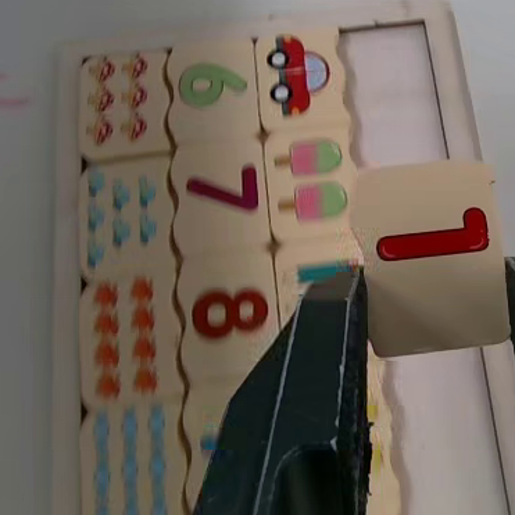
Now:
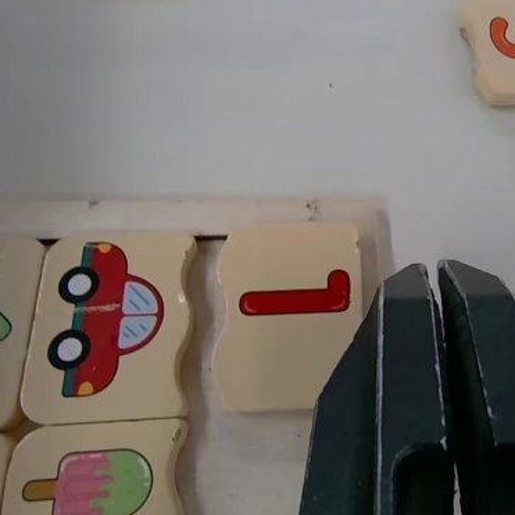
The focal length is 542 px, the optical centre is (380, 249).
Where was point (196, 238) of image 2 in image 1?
[339, 30]
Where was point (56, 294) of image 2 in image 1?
[266, 65]
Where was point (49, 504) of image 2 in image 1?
[289, 167]
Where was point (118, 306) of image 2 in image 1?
[303, 68]
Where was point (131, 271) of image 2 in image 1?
[306, 49]
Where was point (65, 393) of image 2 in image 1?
[285, 114]
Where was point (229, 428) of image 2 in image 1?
[376, 128]
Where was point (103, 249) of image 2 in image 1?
[287, 39]
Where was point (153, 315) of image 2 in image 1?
[324, 72]
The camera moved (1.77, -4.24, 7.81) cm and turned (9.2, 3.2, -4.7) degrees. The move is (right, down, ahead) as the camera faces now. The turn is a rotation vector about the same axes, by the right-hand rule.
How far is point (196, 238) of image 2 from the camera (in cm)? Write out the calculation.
Match in image 1: (339, 30)
Lens distortion: small
Corrected for the turn = (339, 30) rotated by (-9.2, -3.2, 4.7) degrees = (325, 121)
Disparity in x = 325 - 196 = 129 px
Pixels from centre = 325 - 380 = -55 px
Depth = (focal length · move right - pixels from centre · move ahead) / disparity = (542 · 1.77 - (-55) · 7.81) / 129 = (959.34 - (-429.55)) / 129 = 1388.89 / 129 = 10.8 cm
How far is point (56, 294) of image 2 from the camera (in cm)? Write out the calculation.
Match in image 1: (266, 65)
Lens distortion: small
Corrected for the turn = (266, 65) rotated by (-9.2, -3.2, 4.7) degrees = (251, 147)
Disparity in x = 251 - 56 = 195 px
Pixels from centre = 251 - 380 = -129 px
Depth = (focal length · move right - pixels from centre · move ahead) / disparity = (542 · 1.77 - (-129) · 7.81) / 195 = (959.34 - (-1007.49)) / 195 = 1966.83 / 195 = 10.1 cm
